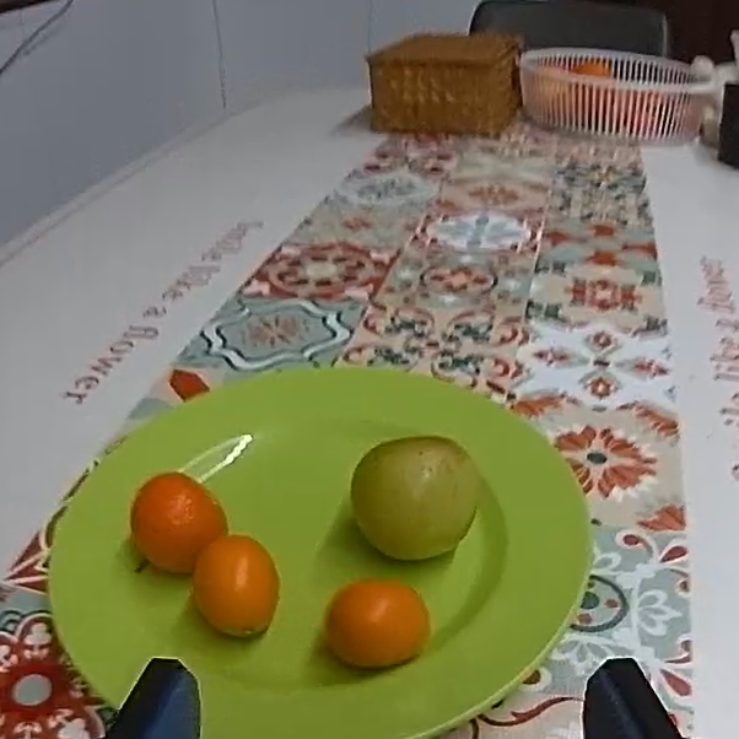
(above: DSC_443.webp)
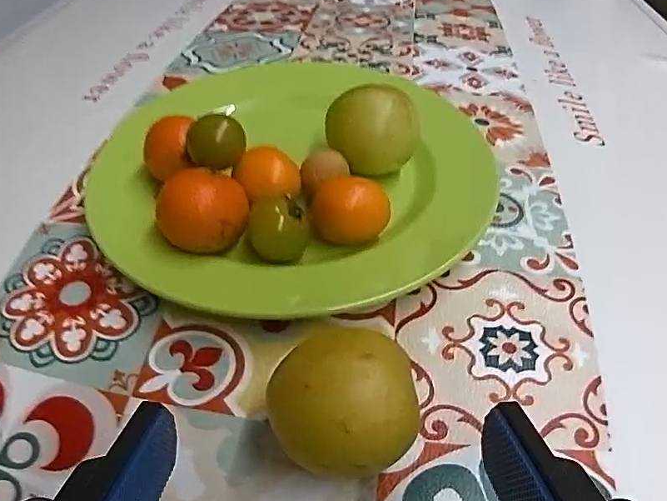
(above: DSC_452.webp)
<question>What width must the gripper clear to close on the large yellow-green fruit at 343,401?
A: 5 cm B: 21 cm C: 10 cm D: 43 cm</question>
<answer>A</answer>
